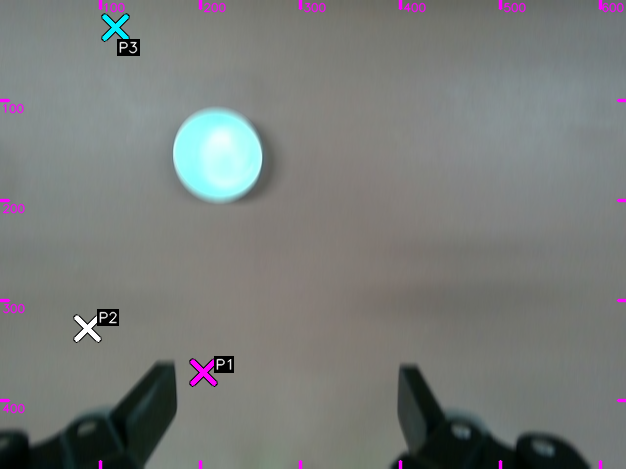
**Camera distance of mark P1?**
61.0 cm

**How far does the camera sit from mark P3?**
51.6 cm

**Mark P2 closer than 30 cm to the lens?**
No

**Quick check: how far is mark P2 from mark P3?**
45.0 cm

